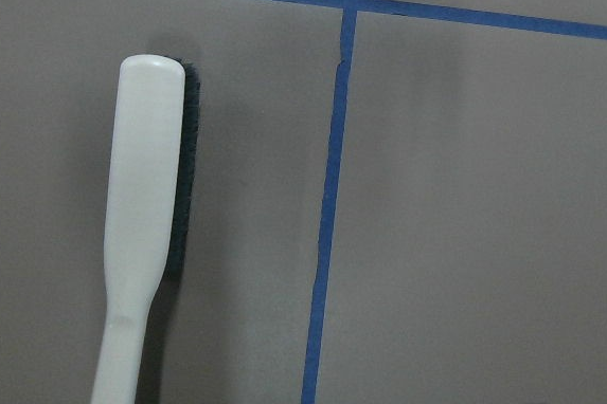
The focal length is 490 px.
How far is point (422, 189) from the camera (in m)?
0.355
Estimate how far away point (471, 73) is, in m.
0.355
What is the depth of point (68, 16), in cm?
34.5
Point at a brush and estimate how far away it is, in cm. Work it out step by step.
Pixel: (157, 103)
Opposite edges: (105, 227), (185, 235)
Span in the image = sqrt((185 - 105)**2 + (235 - 227)**2) = 80 px
Physical span ~ 5.6 cm
Distance from the camera = focal length * physical span / span in the image = 490 * 5.6 / 80 = 34.3 cm
